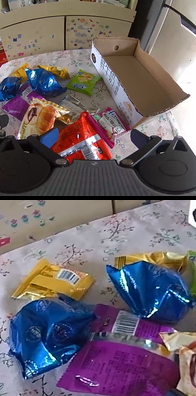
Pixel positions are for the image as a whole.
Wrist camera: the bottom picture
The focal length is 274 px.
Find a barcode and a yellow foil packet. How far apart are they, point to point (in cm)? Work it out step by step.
Barcode: at (126, 323), depth ≈ 23.8 cm
Yellow foil packet: at (53, 280), depth ≈ 32.4 cm
Offset in the image plane ≈ 8.8 cm
Depth offset = 32.4 − 23.8 = 8.6 cm
Total distance = √(offset in the image plane² + depth offset²) = √(8.8² + 8.6²) = 12.3 cm
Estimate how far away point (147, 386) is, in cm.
20.4
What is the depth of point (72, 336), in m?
0.235
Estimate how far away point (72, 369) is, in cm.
22.9
